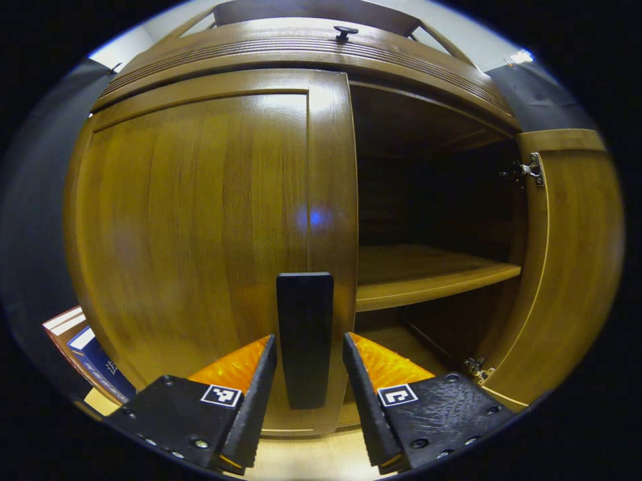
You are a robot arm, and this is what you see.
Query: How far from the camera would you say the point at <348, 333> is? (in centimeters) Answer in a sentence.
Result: In camera coordinates, the point at <348, 333> has a depth of 12.6 cm.
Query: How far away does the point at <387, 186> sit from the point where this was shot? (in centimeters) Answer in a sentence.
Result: The point at <387, 186> has a depth from the camera of 49.7 cm.
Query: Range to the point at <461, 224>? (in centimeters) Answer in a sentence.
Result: Seen from the camera, the point at <461, 224> lies at a depth of 33.2 cm.
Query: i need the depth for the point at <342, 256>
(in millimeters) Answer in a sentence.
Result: From the lens, the point at <342, 256> is about 128 mm away.
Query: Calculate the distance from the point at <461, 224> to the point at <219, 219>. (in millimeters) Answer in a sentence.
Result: As the crow flies, the point at <461, 224> to the point at <219, 219> is 384 mm.
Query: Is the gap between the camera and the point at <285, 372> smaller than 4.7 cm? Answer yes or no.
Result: no
